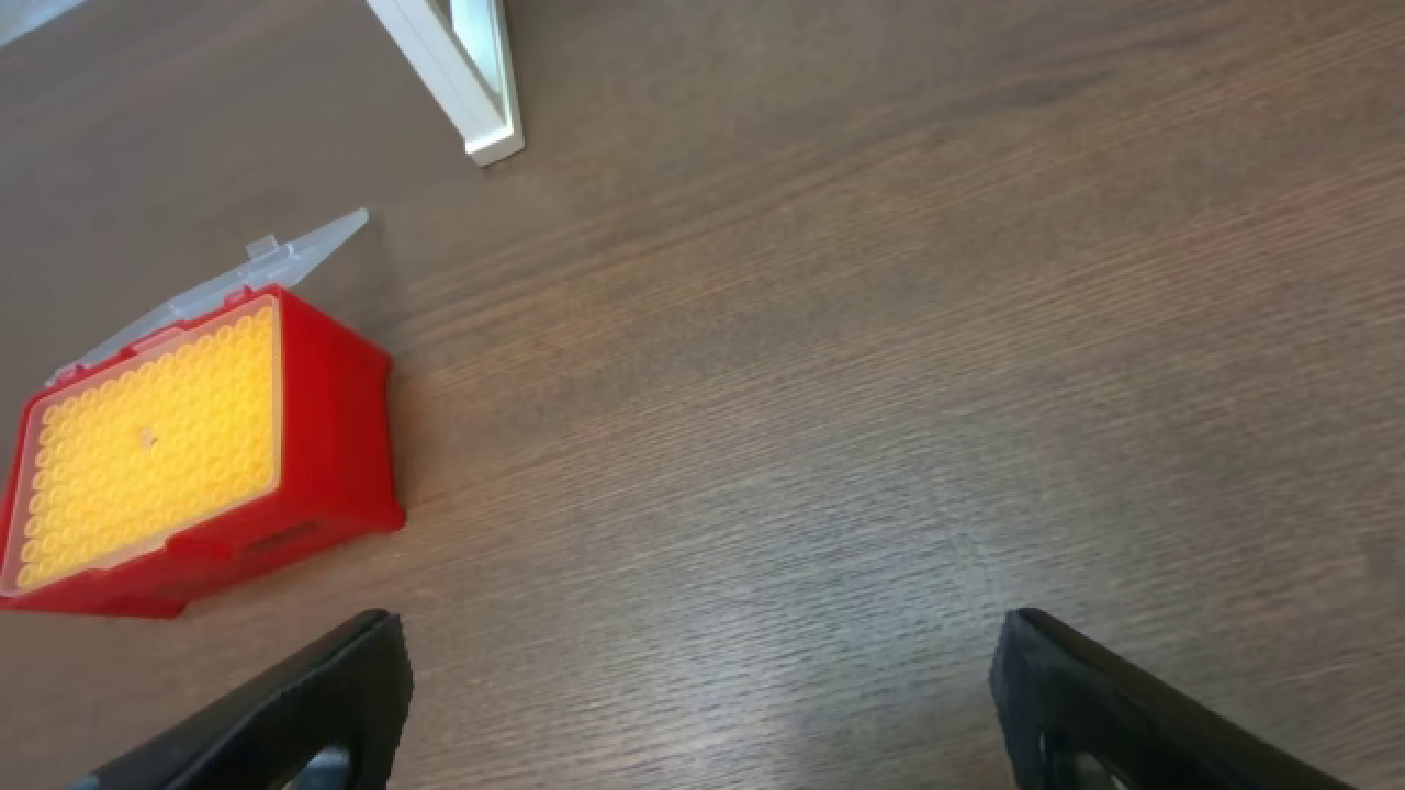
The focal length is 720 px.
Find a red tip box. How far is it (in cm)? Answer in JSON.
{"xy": [187, 459], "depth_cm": 24.7}
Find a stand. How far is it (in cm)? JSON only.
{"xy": [464, 77], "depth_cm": 30.8}
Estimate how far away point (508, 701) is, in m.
0.241
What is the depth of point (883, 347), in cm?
24.8
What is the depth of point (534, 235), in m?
0.313
